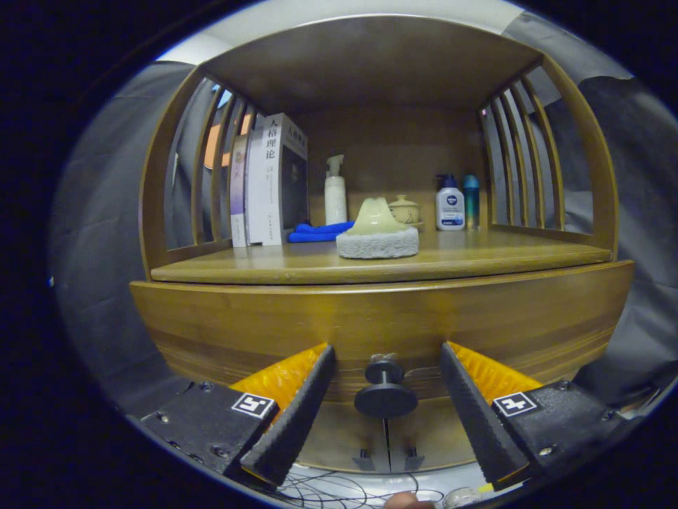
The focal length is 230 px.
Point to a white pump bottle. If something is missing from the image, reply "n/a". -> column 335, row 193
Quick one: depth of the folded blue cloth (mm)? Leave out the unit. If something is missing from the image, reply "n/a". -> 362
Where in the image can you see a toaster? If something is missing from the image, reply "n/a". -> n/a
